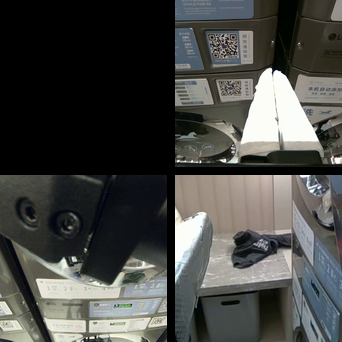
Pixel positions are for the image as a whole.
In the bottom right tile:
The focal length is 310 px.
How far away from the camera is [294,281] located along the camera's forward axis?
3.502 feet

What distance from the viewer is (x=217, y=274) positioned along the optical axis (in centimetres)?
130.4

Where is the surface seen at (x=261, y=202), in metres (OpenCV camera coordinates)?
(0.018, -0.281, 1.562)

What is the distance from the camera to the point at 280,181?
1.48 m

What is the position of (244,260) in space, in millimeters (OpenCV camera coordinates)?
(-54, 5, 1351)

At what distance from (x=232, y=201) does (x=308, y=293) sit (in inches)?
32.96

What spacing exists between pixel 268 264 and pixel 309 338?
1.701 ft

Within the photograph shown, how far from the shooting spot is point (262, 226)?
5.313 ft

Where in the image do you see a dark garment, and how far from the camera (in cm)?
(258,245), 136.0 cm

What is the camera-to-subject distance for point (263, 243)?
1361mm

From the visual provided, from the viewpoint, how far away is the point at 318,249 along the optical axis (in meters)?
0.69

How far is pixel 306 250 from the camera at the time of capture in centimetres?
80.9

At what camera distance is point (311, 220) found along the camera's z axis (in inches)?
28.73

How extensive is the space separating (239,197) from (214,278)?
45.8 cm
